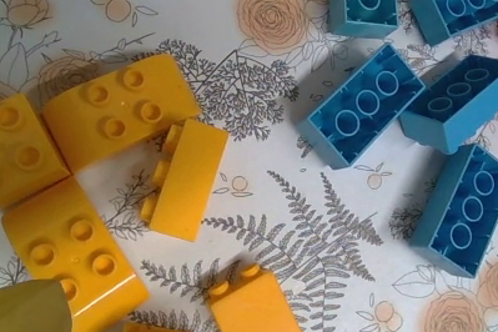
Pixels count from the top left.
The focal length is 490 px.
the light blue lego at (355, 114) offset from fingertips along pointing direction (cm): 14.8
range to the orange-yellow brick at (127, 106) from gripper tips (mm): 142
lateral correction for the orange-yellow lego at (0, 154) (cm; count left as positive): 10.8
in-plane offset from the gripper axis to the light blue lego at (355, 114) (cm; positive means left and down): -2.5, 3.0
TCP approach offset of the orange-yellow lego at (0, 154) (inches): 3.1
